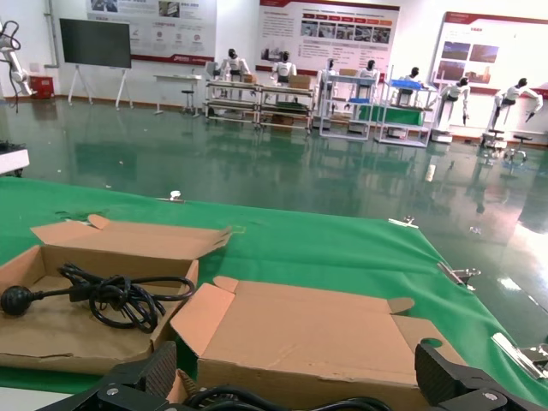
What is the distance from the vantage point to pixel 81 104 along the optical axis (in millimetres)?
6683

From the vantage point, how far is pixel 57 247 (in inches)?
19.81

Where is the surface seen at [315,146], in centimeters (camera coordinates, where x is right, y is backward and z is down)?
(65.6, -555.7, -100.5)

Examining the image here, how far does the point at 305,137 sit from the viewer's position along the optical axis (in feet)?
20.189

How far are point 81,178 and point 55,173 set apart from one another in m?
0.314

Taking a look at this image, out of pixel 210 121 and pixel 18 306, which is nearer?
pixel 18 306

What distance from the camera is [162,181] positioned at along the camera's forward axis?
11.445ft

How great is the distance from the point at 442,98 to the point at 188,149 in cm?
452.0

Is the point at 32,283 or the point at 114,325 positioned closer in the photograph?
the point at 114,325

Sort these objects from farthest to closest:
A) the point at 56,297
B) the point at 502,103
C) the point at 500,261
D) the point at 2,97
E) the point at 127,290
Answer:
the point at 502,103 → the point at 2,97 → the point at 500,261 → the point at 56,297 → the point at 127,290

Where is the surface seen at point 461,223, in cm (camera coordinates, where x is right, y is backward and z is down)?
(183.6, -328.8, 15.2)

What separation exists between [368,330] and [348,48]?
688.8 cm

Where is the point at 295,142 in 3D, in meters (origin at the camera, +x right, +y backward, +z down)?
(0.341, -5.741, -1.111)

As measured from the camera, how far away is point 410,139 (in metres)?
6.344

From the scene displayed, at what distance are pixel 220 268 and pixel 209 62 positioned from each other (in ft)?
21.239

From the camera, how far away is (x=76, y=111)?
6.052 m

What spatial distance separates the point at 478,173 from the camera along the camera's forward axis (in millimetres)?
4982

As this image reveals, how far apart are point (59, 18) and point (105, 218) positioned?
24.159 ft

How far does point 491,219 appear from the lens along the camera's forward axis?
11.255 ft

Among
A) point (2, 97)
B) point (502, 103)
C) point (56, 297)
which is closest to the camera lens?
point (56, 297)

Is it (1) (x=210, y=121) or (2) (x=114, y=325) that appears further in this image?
(1) (x=210, y=121)

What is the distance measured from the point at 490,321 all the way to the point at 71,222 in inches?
29.63

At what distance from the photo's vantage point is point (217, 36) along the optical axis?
6382 millimetres
